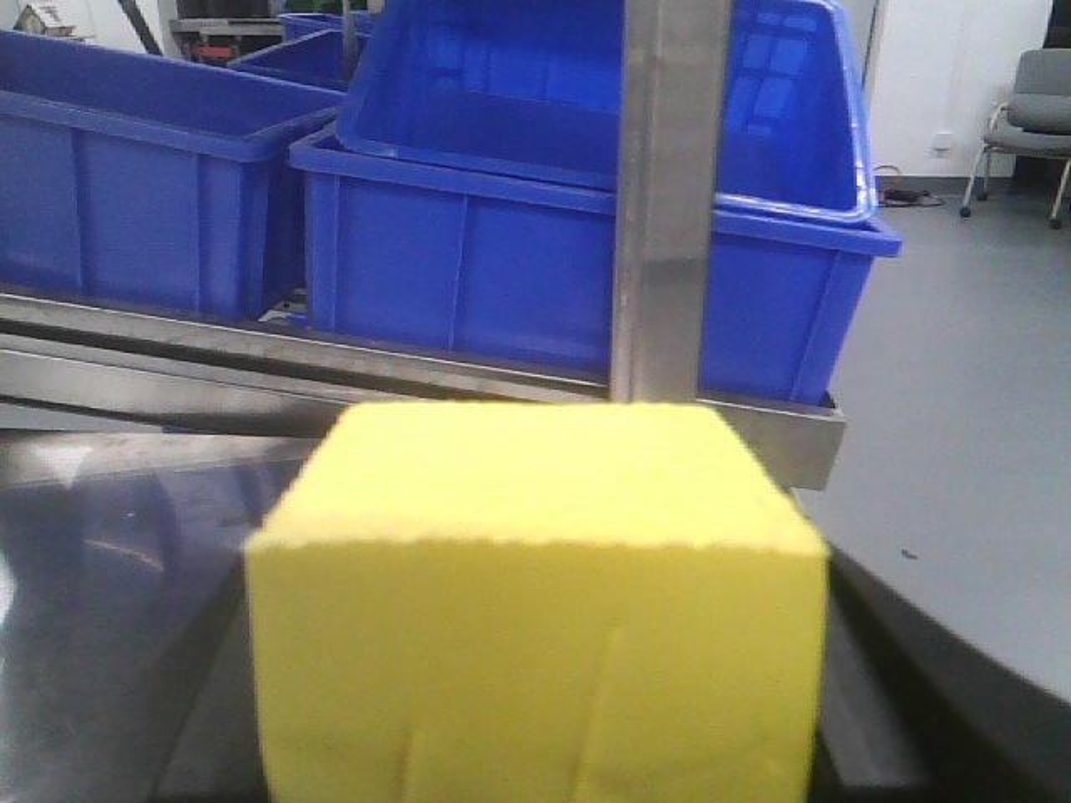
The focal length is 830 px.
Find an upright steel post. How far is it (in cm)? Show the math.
Pixel: (671, 184)
Endpoints: (617, 198), (711, 202)
Apparent size = sqrt((711 - 617)^2 + (202 - 198)^2) = 94 px
True size ≈ 6.3 cm
Distance from the camera = focal length * true size / apparent size = 830 * 6.3 / 94 = 55.6 cm
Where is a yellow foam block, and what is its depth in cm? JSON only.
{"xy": [536, 603], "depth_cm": 7.3}
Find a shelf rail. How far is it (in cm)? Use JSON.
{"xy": [335, 362], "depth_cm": 67.0}
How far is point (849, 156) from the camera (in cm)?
68.6
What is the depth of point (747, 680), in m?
0.077
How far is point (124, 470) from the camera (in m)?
0.581
